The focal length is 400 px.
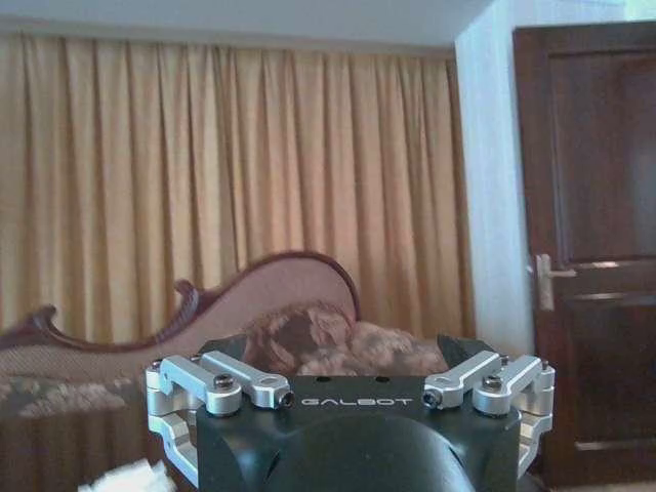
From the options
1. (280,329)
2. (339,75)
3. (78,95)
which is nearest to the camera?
(280,329)

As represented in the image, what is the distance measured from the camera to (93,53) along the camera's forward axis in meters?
2.24

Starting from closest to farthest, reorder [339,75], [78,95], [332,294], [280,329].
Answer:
[280,329]
[332,294]
[78,95]
[339,75]

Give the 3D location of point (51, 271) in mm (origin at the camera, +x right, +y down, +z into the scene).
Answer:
(-1473, 127, 2149)

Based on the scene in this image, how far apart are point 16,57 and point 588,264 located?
305.5cm

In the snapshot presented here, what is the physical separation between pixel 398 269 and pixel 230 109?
1435mm

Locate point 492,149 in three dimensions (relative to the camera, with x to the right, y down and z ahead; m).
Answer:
(0.850, -0.498, 2.013)

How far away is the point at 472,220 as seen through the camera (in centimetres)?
223.3

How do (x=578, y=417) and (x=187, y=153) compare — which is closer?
(x=578, y=417)

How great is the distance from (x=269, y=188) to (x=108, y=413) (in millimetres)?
1480

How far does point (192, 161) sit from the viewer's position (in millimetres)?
2304

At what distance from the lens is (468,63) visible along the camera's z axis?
7.172ft

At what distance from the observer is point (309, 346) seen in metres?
1.57

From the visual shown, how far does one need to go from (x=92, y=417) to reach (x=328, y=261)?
112.8 centimetres

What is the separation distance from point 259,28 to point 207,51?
0.40m

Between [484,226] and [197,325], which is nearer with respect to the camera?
[197,325]

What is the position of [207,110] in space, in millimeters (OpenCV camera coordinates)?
(-679, -804, 2334)

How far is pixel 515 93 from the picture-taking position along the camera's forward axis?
179.1cm

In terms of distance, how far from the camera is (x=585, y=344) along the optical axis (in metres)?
1.72

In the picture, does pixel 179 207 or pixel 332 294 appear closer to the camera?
pixel 332 294

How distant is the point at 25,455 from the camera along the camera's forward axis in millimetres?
1336

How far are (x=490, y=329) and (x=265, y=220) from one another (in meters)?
1.41

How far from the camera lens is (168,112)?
2305mm
